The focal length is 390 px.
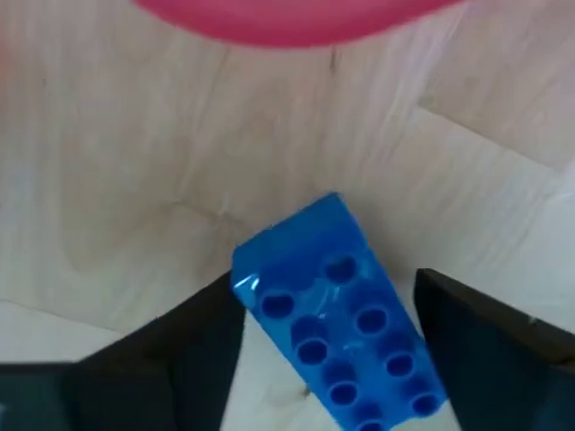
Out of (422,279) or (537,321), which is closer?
(537,321)

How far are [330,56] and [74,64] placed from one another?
55mm

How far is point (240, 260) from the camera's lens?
9.4cm

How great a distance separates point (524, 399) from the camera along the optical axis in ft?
0.203

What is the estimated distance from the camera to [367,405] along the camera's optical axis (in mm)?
98

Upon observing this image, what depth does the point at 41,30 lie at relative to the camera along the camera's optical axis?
0.262 feet

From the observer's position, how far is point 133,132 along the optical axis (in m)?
0.089

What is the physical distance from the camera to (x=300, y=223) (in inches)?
3.68

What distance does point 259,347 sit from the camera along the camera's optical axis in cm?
11.4

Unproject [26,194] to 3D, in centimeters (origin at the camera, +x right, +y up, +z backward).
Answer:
(-6.1, 0.5, -9.1)

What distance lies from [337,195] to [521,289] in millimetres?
68

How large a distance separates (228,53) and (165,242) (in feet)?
0.158

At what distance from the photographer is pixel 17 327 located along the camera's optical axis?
10.3cm

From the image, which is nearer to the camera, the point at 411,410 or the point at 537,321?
the point at 537,321

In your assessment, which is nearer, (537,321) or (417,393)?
(537,321)

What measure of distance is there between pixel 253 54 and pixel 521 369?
8.0cm

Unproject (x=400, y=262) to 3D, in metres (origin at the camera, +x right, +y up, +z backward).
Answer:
(0.032, -0.013, -0.108)

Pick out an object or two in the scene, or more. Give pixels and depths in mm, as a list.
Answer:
- blue brick (342, 314): 87 mm
